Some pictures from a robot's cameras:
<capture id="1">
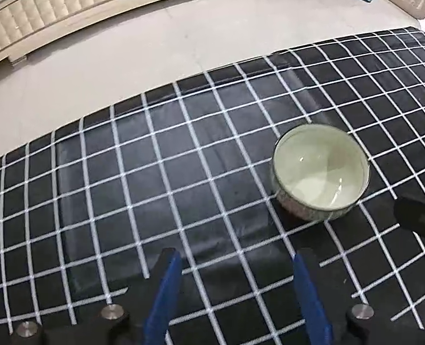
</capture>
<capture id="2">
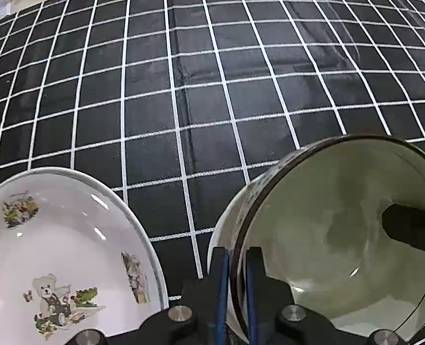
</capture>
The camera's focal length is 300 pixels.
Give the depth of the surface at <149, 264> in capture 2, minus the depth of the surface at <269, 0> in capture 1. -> -1177 mm
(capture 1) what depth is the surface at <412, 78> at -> approximately 419 mm
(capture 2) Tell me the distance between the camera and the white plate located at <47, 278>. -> approximately 187 mm
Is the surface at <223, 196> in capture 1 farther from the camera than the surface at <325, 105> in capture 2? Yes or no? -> yes
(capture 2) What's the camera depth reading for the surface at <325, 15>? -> approximately 333 mm
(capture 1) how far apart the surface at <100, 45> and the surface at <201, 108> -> approximately 1098 mm
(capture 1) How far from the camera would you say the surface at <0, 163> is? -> approximately 395 mm
